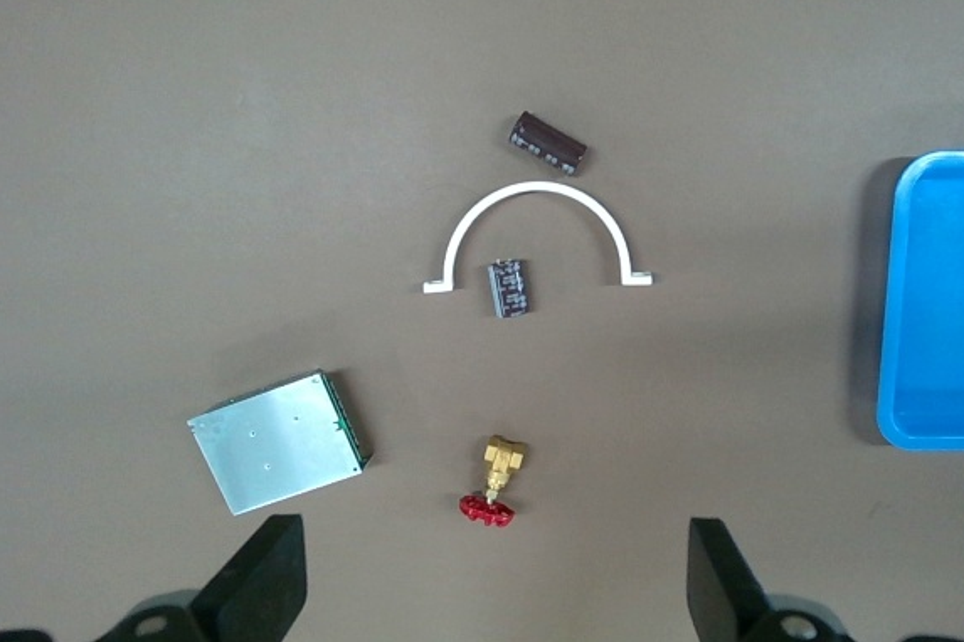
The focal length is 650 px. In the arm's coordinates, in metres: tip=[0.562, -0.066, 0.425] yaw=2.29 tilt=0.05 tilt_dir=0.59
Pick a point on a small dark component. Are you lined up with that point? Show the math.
Small dark component: at (529, 135)
Where the gripper would land: (528, 311)
Gap right in the image ≈ 0.003 m
Gap up in the image ≈ 0.148 m
Image right, in the arm's axes = (cos(yaw), sin(yaw)) = (cos(2.29), sin(2.29)) = (-0.659, 0.752)
Image up, in the arm's axes = (-sin(yaw), cos(yaw)) = (-0.752, -0.659)
Move = gap right × image right + gap up × image up = 0.003 × (-0.659, 0.752) + 0.148 × (-0.752, -0.659) = (-0.113, -0.095) m
Goal = tip + move = (0.562, -0.066) + (-0.113, -0.095) = (0.449, -0.161) m
Distance to move = √((-0.113)² + (-0.095)²) = 0.148 m
Lined up (within 0.02 m)? 0.148 ≥ 0.02, so no
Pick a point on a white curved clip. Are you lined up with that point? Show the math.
White curved clip: at (630, 278)
Where the gripper would land: (528, 311)
Gap right in the image ≈ 0.087 m
Gap up in the image ≈ 0.028 m
Image right, in the arm's axes = (cos(yaw), sin(yaw)) = (cos(2.29), sin(2.29)) = (-0.659, 0.752)
Image up, in the arm's axes = (-sin(yaw), cos(yaw)) = (-0.752, -0.659)
Move = gap right × image right + gap up × image up = 0.087 × (-0.659, 0.752) + 0.028 × (-0.752, -0.659) = (-0.078, 0.047) m
Goal = tip + move = (0.562, -0.066) + (-0.078, 0.047) = (0.484, -0.019) m
Distance to move = √((-0.078)² + 0.047²) = 0.091 m
Lined up (within 0.02 m)? 0.091 ≥ 0.02, so no
